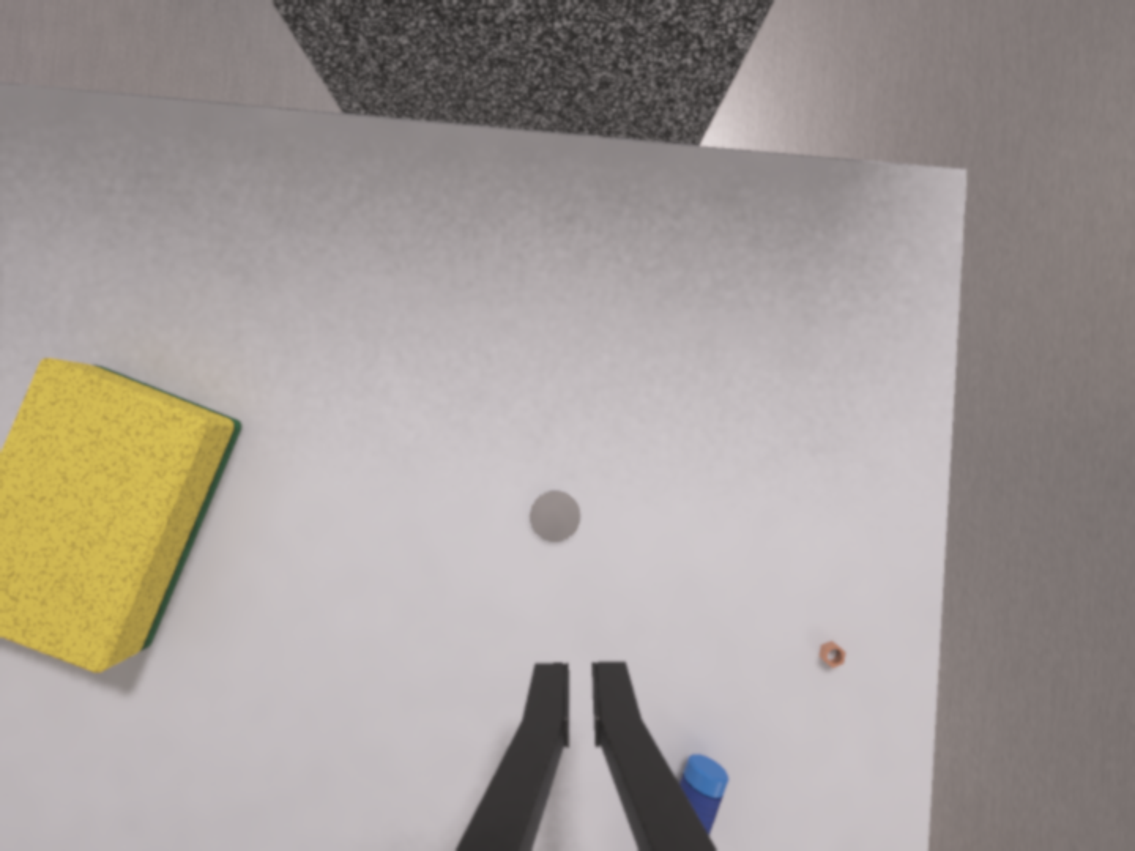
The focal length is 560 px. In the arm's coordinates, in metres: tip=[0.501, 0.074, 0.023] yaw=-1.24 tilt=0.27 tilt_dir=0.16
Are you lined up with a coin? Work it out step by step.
Coin: at (555, 516)
Where the gripper would land: (570, 601)
Gap right in the image ≈ -0.007 m
Gap up in the image ≈ 0.039 m
Image right, in the arm's axes = (cos(yaw), sin(yaw)) = (cos(-1.24), sin(-1.24)) = (0.325, -0.946)
Image up, in the arm's axes = (-sin(yaw), cos(yaw)) = (0.946, 0.325)
Move = gap right × image right + gap up × image up = -0.007 × (0.325, -0.946) + 0.039 × (0.946, 0.325) = (0.035, 0.019) m
Goal = tip + move = (0.501, 0.074) + (0.035, 0.019) = (0.536, 0.093) m
Length of the move = √(0.035² + 0.019²) = 0.040 m
Lined up (within 0.02 m)? 0.040 ≥ 0.02, so no
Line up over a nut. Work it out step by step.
Nut: at (836, 659)
Where the gripper would land: (570, 601)
Gap right in the image ≈ 0.122 m
Gap up in the image ≈ -0.030 m
Image right, in the arm's axes = (cos(yaw), sin(yaw)) = (cos(-1.24), sin(-1.24)) = (0.325, -0.946)
Image up, in the arm's axes = (-sin(yaw), cos(yaw)) = (0.946, 0.325)
Move = gap right × image right + gap up × image up = 0.122 × (0.325, -0.946) + (-0.030) × (0.946, 0.325) = (0.011, -0.125) m
Goal = tip + move = (0.501, 0.074) + (0.011, -0.125) = (0.512, -0.051) m
Length of the move = √(0.011² + (-0.125)²) = 0.125 m
Lined up to begin with (within 0.02 m)? 0.125 ≥ 0.02, so no
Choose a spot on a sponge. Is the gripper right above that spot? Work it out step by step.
Sponge: at (101, 509)
Where the gripper would land: (570, 601)
Gap right in the image ≈ -0.188 m
Gap up in the image ≈ 0.051 m
Image right, in the arm's axes = (cos(yaw), sin(yaw)) = (cos(-1.24), sin(-1.24)) = (0.325, -0.946)
Image up, in the arm's axes = (-sin(yaw), cos(yaw)) = (0.946, 0.325)
Move = gap right × image right + gap up × image up = -0.188 × (0.325, -0.946) + 0.051 × (0.946, 0.325) = (-0.013, 0.194) m
Goal = tip + move = (0.501, 0.074) + (-0.013, 0.194) = (0.488, 0.268) m
Length of the move = √((-0.013)² + 0.194²) = 0.194 m
Lined up (within 0.02 m)? 0.194 ≥ 0.02, so no
